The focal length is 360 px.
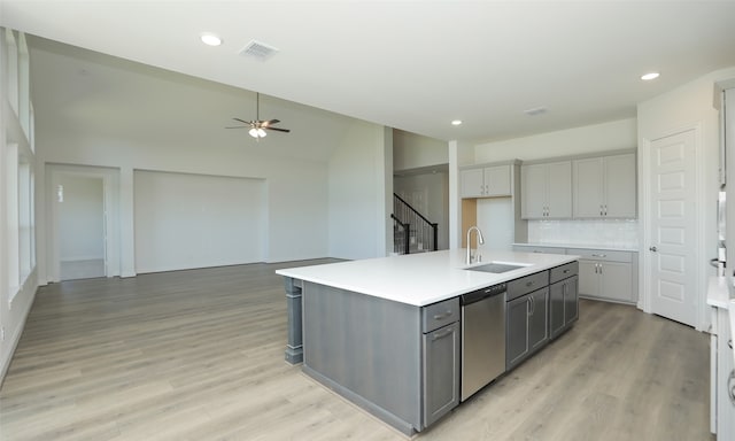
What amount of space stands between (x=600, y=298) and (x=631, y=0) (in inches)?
165

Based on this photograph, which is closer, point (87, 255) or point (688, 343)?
point (688, 343)

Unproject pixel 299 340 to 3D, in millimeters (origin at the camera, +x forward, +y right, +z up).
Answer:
(3148, -600, -1053)

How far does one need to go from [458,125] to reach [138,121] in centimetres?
631

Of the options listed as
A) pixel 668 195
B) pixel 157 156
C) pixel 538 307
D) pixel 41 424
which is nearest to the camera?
pixel 41 424

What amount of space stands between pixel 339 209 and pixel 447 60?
293 inches

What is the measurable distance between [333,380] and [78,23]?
323 cm

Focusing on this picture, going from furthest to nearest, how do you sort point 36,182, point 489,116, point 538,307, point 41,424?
1. point 36,182
2. point 489,116
3. point 538,307
4. point 41,424

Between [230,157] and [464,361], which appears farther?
[230,157]

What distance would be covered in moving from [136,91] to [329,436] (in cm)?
710

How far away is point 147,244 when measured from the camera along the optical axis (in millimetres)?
8102

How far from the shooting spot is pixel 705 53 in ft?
10.8

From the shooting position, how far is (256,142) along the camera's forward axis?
907 cm

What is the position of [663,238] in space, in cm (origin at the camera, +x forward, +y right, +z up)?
(438, 361, -22)

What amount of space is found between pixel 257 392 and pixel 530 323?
228 centimetres

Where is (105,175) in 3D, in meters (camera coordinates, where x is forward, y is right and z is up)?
(7.55, -5.52, 0.95)

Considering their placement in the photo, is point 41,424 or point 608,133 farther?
point 608,133

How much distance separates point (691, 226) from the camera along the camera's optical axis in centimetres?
402

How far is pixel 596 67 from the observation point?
3529 millimetres

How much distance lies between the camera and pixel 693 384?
2.69 metres

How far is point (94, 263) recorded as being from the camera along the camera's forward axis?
9.49 m

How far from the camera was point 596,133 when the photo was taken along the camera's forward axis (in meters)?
5.65

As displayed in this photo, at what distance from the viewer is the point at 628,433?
2113mm
